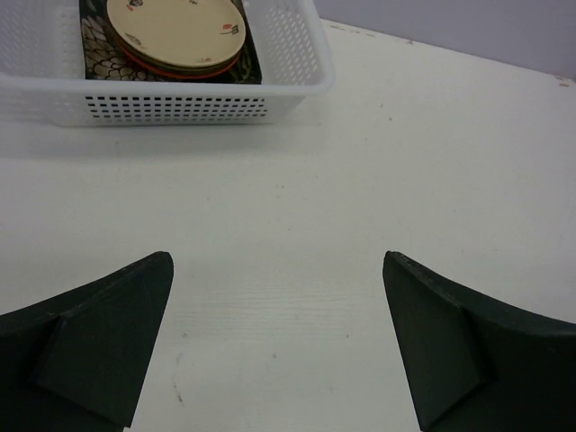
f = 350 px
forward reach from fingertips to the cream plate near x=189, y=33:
33.9 centimeters
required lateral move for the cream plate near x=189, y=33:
left
